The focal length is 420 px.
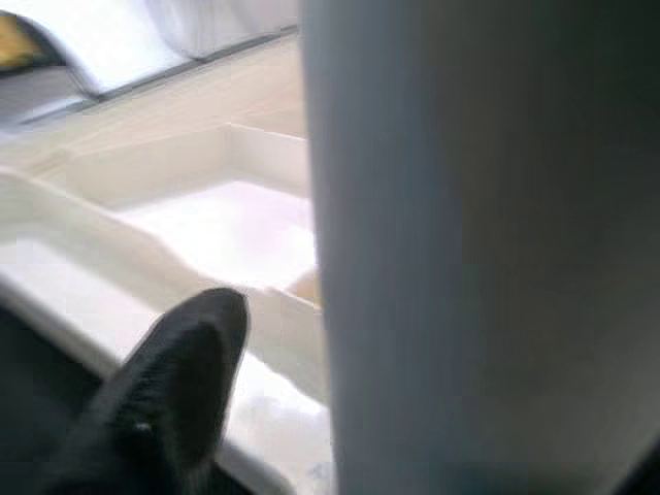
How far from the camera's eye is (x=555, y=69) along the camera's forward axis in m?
0.040

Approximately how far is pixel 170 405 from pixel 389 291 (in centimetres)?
3.7

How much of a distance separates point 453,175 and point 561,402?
0.137 feet

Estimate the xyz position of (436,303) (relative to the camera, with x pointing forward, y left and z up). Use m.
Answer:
(0.057, -0.015, -0.008)

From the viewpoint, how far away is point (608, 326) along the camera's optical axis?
5.6 cm

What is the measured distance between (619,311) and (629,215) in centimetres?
1.5

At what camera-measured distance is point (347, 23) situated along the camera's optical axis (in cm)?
4.7

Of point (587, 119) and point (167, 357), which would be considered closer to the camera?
point (587, 119)

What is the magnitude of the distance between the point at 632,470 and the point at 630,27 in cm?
6.7

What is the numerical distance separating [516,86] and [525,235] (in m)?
0.018

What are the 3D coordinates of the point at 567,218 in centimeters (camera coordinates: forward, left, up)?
(4.8, -2.8, 0.3)

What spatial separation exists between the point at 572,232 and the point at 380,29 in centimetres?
3.2

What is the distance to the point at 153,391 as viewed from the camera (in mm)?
61

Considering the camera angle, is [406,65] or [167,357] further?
[167,357]

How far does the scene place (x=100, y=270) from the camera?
0.655 feet

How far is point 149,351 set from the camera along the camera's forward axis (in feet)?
0.218

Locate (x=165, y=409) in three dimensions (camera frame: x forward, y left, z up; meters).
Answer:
(0.061, 0.024, -0.024)

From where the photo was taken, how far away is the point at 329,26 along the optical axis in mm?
49

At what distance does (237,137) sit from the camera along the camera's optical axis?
0.316 m

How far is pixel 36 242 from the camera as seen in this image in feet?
0.711
